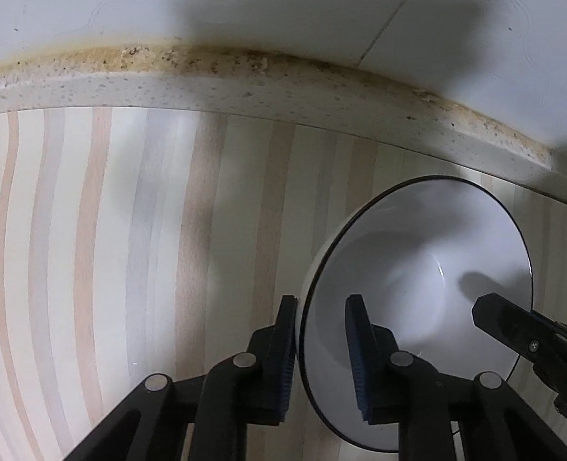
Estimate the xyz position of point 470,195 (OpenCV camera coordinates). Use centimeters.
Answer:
(9.0, -1.7, 12.1)

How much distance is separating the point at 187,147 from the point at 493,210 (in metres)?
0.168

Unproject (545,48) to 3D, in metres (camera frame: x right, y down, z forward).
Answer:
(0.111, -0.082, 0.071)

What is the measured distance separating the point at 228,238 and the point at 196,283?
3.1 centimetres

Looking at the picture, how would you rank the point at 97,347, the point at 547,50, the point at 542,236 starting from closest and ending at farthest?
the point at 547,50, the point at 97,347, the point at 542,236

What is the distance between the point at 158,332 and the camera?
0.151 meters

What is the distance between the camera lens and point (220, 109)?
153mm

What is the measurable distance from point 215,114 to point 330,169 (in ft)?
0.244

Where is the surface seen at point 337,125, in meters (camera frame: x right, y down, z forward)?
(0.030, -0.060, 0.158)

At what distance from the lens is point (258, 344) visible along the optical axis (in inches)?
3.61

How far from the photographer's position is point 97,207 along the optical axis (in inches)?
5.80

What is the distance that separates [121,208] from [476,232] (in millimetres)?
196

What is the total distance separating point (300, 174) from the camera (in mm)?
164

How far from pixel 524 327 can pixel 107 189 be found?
23.3 centimetres

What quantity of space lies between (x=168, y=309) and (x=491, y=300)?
0.175 m

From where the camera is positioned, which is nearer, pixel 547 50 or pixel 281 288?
pixel 547 50

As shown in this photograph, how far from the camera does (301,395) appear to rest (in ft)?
0.532

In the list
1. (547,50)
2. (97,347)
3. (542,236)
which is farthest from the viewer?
(542,236)

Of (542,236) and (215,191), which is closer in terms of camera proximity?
(215,191)

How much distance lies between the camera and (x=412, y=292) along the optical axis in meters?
0.151

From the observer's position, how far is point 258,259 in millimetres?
160

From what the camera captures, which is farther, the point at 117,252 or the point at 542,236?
the point at 542,236

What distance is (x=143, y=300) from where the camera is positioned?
5.93 inches
